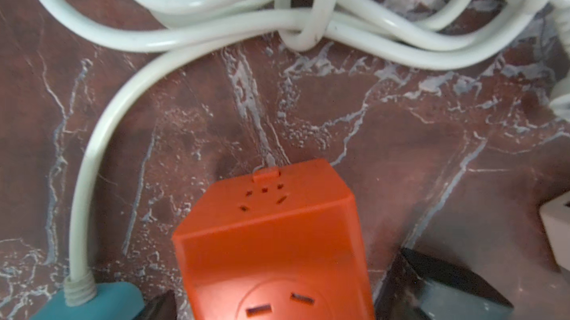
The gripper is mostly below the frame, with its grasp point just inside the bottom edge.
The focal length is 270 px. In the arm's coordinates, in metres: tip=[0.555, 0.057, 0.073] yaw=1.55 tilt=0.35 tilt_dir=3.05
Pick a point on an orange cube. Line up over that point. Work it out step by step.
Orange cube: pixel (275, 243)
Spot straight below the gripper: (281, 309)
Error right in the image ≈ -0.002 m
Error up in the image ≈ 0.026 m
Image right, in the arm's axes = (cos(yaw), sin(yaw)) = (cos(1.55), sin(1.55)) = (0.021, 1.000)
Image up, in the arm's axes = (-sin(yaw), cos(yaw)) = (-1.000, 0.021)
Move = error right × image right + error up × image up = -0.002 × (0.021, 1.000) + 0.026 × (-1.000, 0.021) = (-0.026, -0.001) m
Goal = tip + move = (0.555, 0.057) + (-0.026, -0.001) = (0.529, 0.056) m
Distance to move = √((-0.026)² + (-0.001)²) = 0.026 m
Lined up to begin with (within 0.02 m)? 0.026 ≥ 0.02, so no
